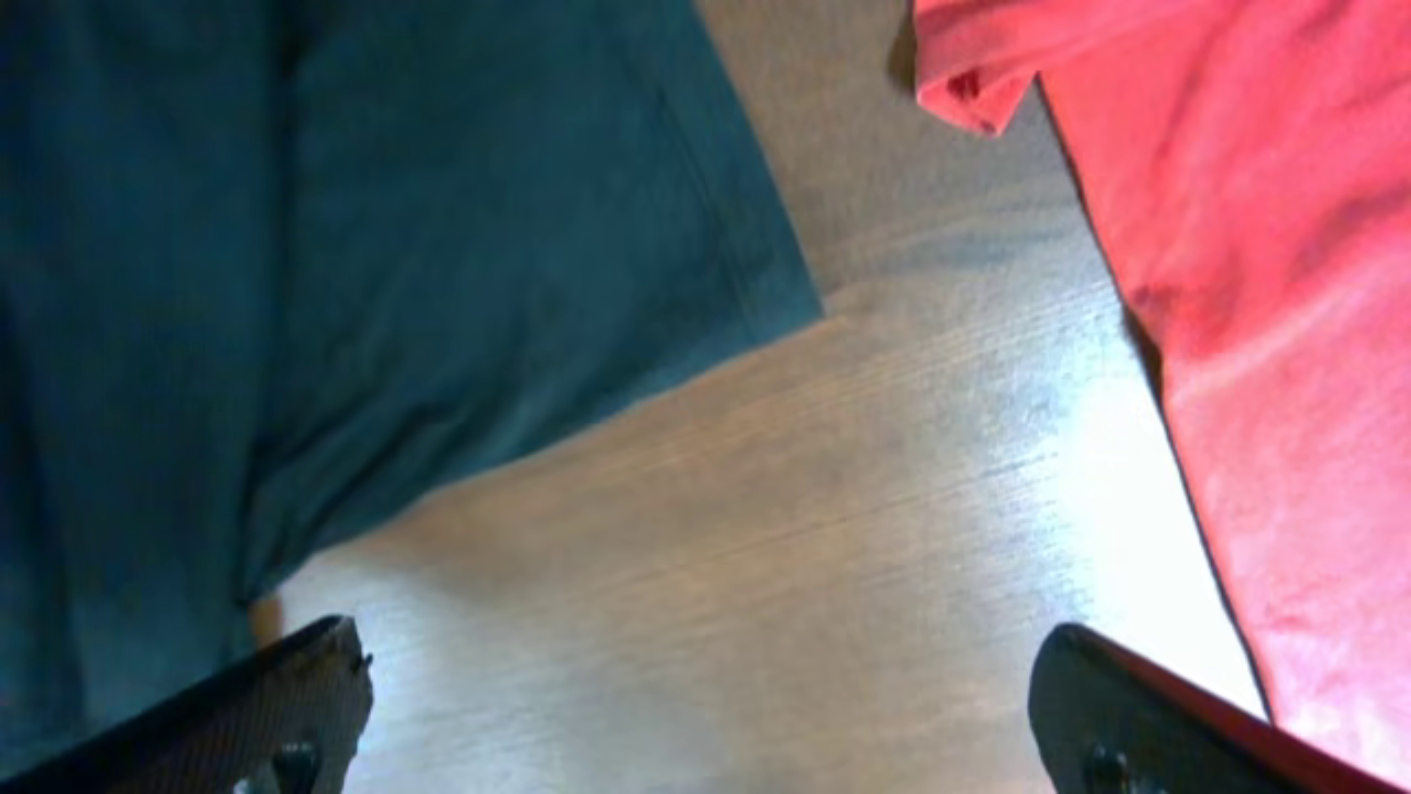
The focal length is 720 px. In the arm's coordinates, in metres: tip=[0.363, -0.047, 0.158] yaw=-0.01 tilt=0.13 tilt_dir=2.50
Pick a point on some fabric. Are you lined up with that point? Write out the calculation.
Fabric: pixel (393, 223)
Where the gripper would land: (750, 334)
Offset right in the image: about -0.124 m
Offset up in the image: about 0.036 m
Image right, in the arm's axes = (cos(yaw), sin(yaw)) = (cos(-0.01), sin(-0.01)) = (1.000, -0.010)
Image up, in the arm's axes = (-sin(yaw), cos(yaw)) = (0.010, 1.000)
Move = offset right * image right + offset up * image up = -0.124 * (1.000, -0.010) + 0.036 * (0.010, 1.000) = (-0.124, 0.037) m
Goal = tip + move = (0.363, -0.047) + (-0.124, 0.037) = (0.239, -0.010) m
Distance to move = sqrt((-0.124)^2 + 0.037^2) = 0.129 m
Lined up (within 0.02 m)? 0.129 >= 0.02, so no
